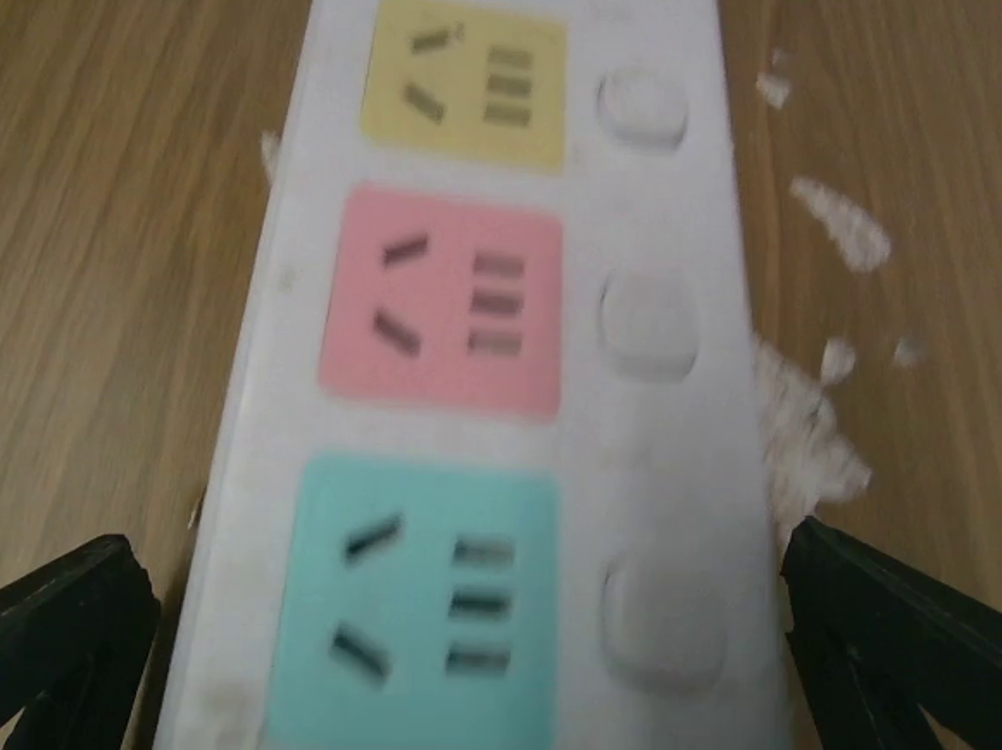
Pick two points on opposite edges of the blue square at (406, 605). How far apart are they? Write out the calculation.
Physical span ≈ 3.3 cm
Opposite edges: (285, 599), (555, 613)
Apparent span = √((555 − 285)² + (613 − 599)²) = 270 px
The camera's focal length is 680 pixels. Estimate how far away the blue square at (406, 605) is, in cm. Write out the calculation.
Distance from the camera = focal length × physical span ÷ apparent span = 680 × 3.3 ÷ 270 = 8.3 cm
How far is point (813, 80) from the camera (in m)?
0.173
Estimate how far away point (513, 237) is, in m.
0.103
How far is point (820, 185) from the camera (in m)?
0.160
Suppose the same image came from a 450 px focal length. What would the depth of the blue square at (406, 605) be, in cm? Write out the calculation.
Distance from the camera = focal length × physical span ÷ apparent span = 450 × 3.3 ÷ 270 = 5.5 cm
